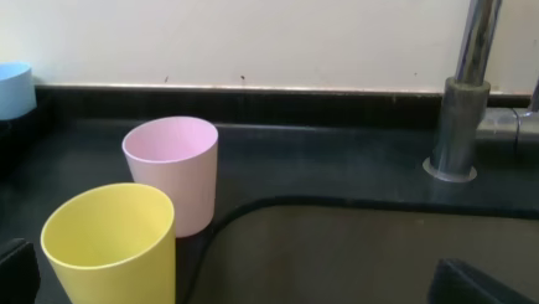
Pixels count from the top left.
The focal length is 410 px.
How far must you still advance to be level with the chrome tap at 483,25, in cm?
28.1
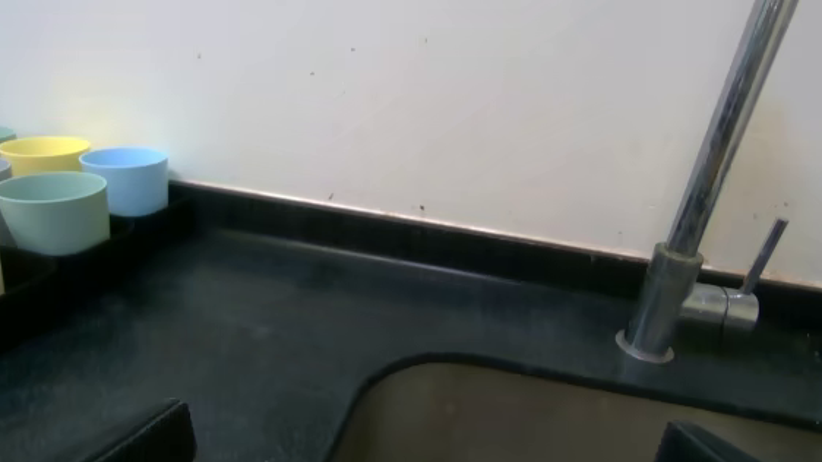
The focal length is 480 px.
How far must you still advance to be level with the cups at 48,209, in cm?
27.9
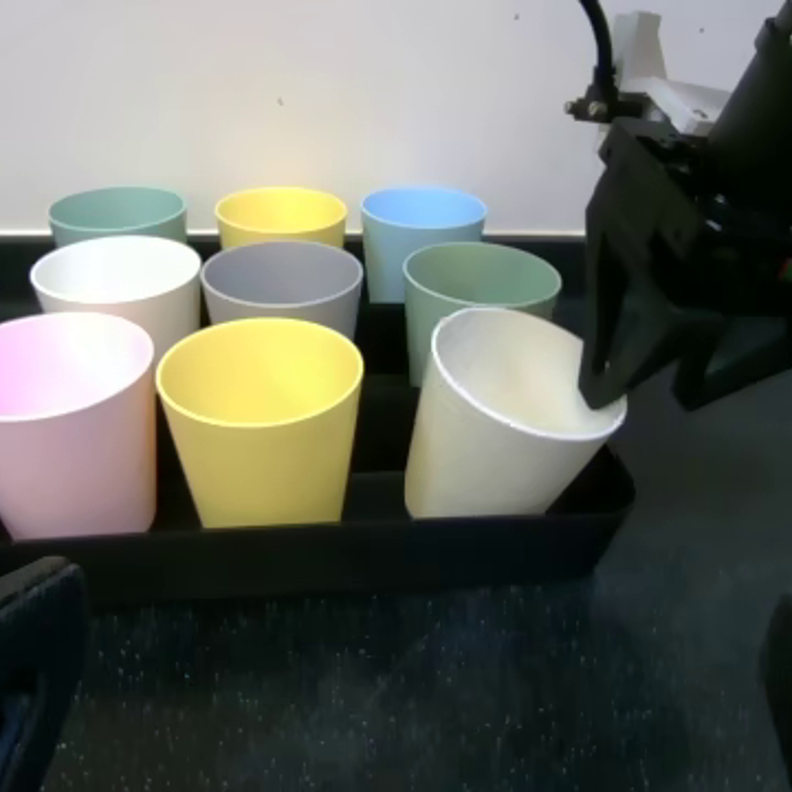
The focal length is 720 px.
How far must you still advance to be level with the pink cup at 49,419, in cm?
12.1
